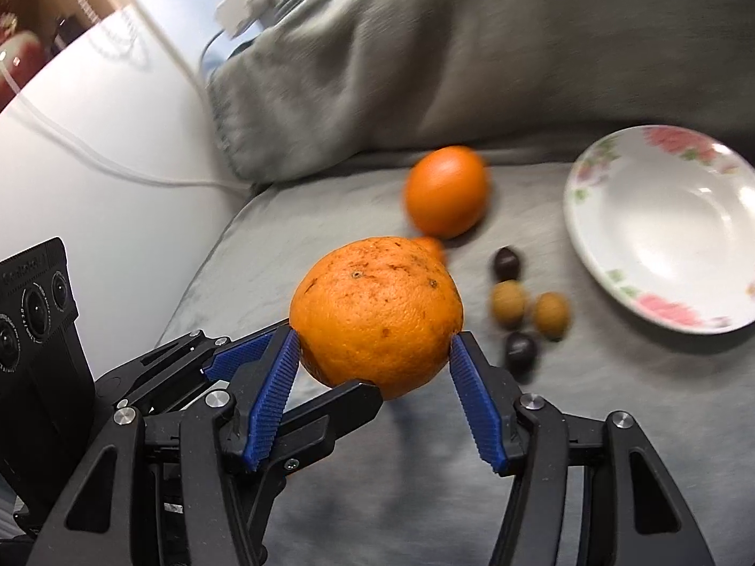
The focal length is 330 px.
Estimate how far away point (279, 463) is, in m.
0.078
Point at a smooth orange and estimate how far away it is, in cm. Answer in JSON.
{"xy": [378, 309], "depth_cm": 11.1}
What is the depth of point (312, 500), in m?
0.165
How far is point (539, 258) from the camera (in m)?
0.206
